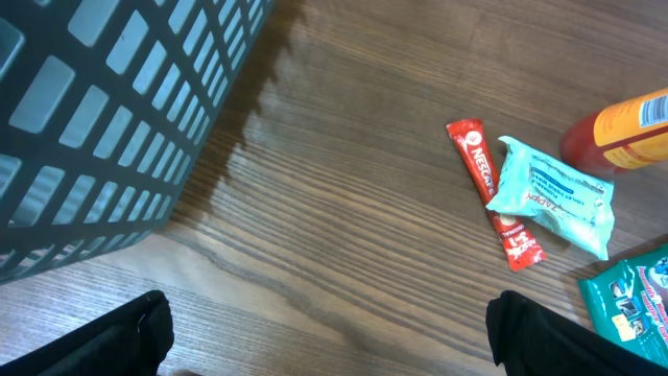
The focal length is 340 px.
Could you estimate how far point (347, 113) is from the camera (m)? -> approx. 0.339m
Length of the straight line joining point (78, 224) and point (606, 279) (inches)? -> approx. 16.6in
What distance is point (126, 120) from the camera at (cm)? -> approx. 17.9cm
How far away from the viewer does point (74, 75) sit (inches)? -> approx. 5.2in
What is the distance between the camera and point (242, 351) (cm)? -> approx. 30.1cm
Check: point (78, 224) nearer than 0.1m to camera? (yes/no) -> no
